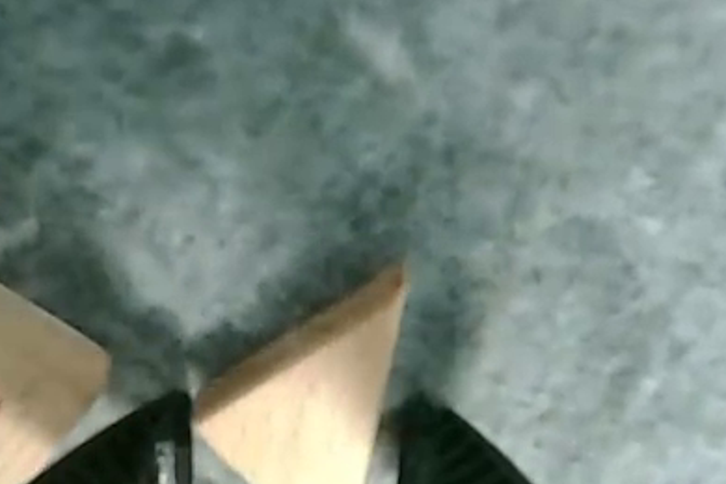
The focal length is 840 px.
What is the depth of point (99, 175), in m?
0.104
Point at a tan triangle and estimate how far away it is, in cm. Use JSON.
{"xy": [289, 419], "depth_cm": 11.1}
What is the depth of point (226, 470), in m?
0.126
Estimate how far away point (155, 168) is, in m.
0.103
